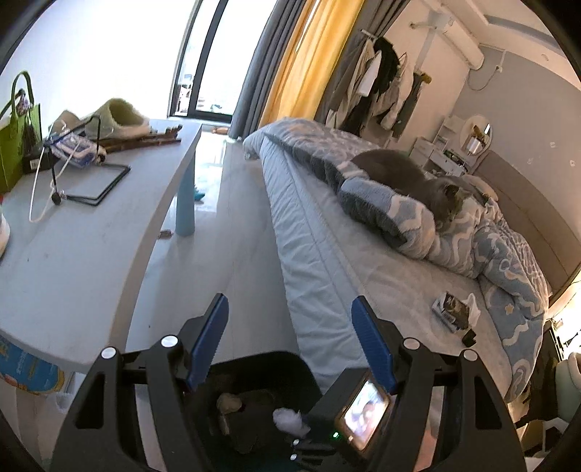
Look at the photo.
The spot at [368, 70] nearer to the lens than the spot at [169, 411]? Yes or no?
No.

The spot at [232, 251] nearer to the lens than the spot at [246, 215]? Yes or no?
Yes.

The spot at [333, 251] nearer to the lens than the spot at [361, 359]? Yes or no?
No.

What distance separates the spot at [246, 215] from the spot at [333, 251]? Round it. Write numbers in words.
Seventy-two centimetres.

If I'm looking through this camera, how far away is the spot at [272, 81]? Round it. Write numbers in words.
One hundred forty-three centimetres.

